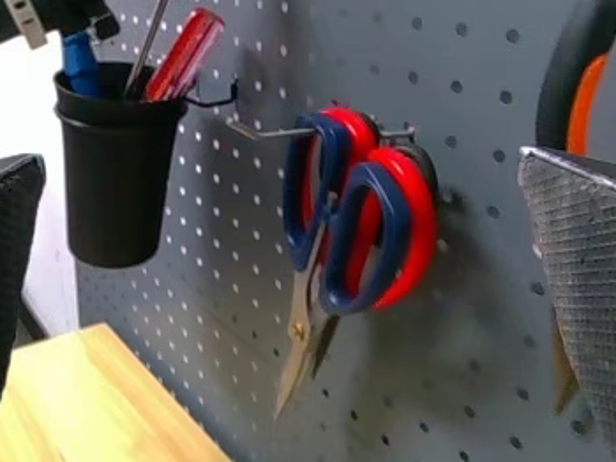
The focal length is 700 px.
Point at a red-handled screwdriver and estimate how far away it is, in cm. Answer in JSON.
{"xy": [182, 55], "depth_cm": 41.6}
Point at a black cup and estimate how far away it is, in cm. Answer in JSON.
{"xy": [119, 175], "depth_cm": 42.6}
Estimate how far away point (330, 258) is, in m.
0.322
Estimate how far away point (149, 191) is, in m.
0.442
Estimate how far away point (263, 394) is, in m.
0.492
